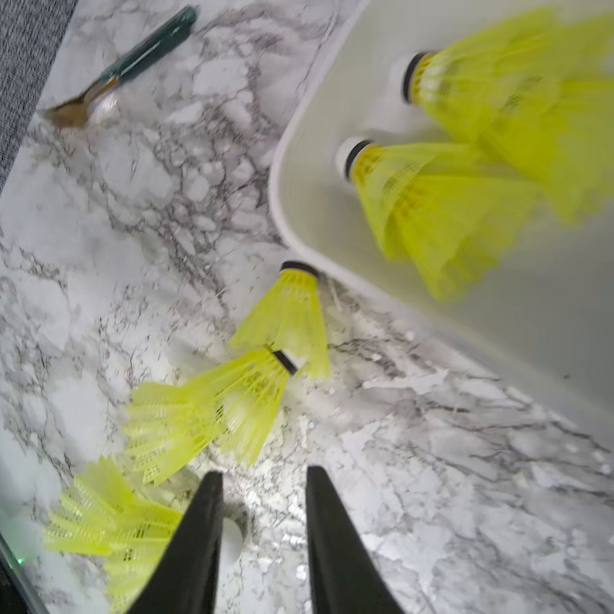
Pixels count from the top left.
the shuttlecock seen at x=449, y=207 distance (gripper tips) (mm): 145
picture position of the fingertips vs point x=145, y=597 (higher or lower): higher
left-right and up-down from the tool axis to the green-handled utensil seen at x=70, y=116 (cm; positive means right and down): (-21.0, -8.6)
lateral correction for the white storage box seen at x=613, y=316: right
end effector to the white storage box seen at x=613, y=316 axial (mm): 86
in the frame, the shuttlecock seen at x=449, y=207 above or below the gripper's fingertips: above
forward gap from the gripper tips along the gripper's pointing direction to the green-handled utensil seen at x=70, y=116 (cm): 35.1
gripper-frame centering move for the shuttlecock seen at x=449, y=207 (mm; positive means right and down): (89, -50)
